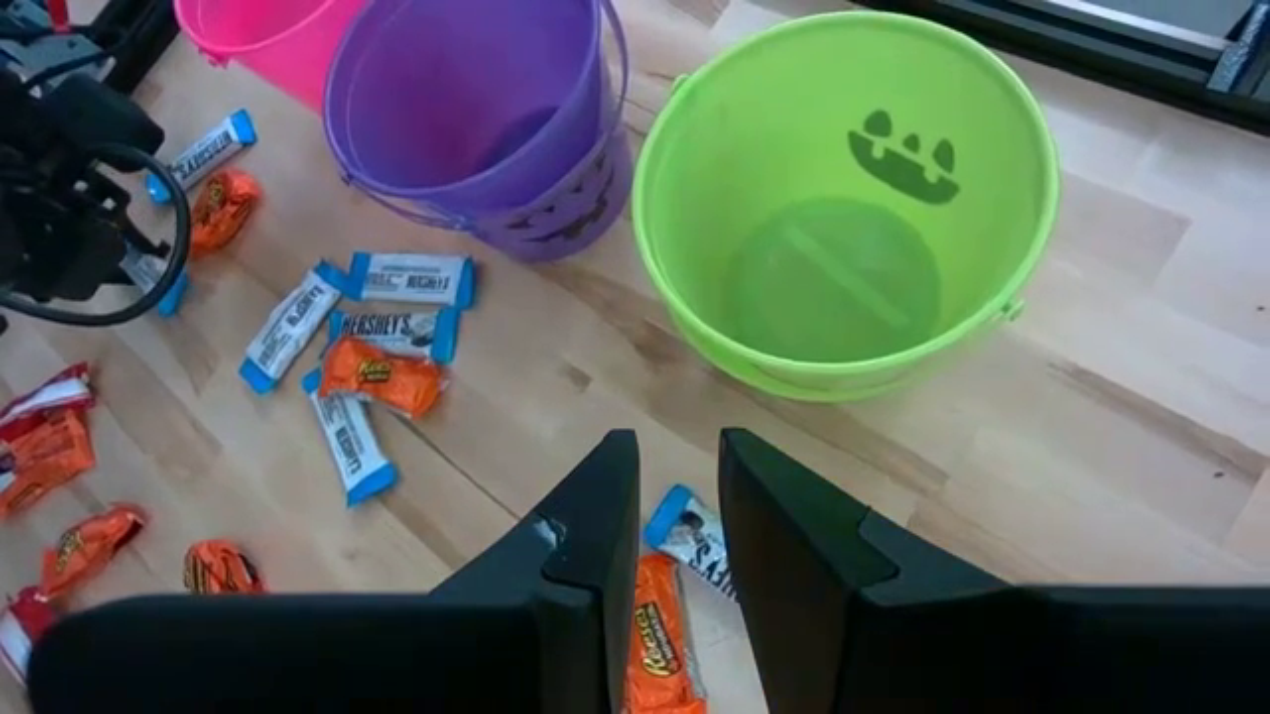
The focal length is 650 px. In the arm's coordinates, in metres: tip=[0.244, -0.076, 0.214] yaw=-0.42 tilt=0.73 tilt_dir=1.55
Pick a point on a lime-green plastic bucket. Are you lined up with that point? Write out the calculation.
Lime-green plastic bucket: at (854, 199)
Going straight down, the gripper lands at: (805, 527)
Offset right in the image ≈ 0.038 m
Offset up in the image ≈ 0.166 m
Image right, in the arm's axes = (cos(yaw), sin(yaw)) = (cos(-0.42), sin(-0.42)) = (0.913, -0.408)
Image up, in the arm's axes = (-sin(yaw), cos(yaw)) = (0.408, 0.913)
Move = offset right * image right + offset up * image up = 0.038 * (0.913, -0.408) + 0.166 * (0.408, 0.913) = (0.102, 0.136) m
Goal = tip + move = (0.244, -0.076) + (0.102, 0.136) = (0.346, 0.060) m
Length of the move = sqrt(0.102^2 + 0.136^2) = 0.170 m
Lined up (within 0.02 m)? 0.170 >= 0.02, so no
